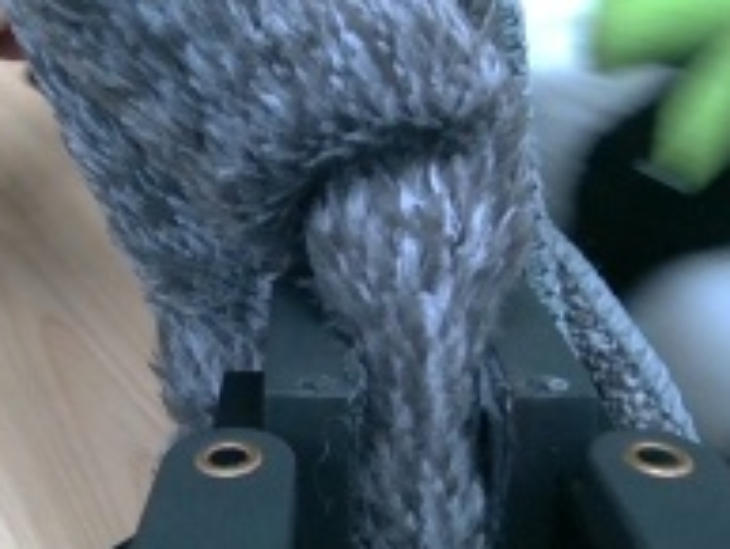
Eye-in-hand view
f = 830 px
From the lens, the spot at pixel column 243, row 497 is about 6.5 cm away.
From the lens, the spot at pixel column 501, row 547 is about 8.2 cm away.
distance from the spot at pixel column 323, row 376 to the spot at pixel column 675, row 70 is roughly 10.9 cm
From the camera's viewpoint, the closer of the spot at pixel column 486, row 66 and the spot at pixel column 675, row 70 is the spot at pixel column 486, row 66.
From the lens, the spot at pixel column 712, row 460 is about 7.3 cm away.
The spot at pixel column 134, row 350 lies at roughly 23.8 cm from the camera.
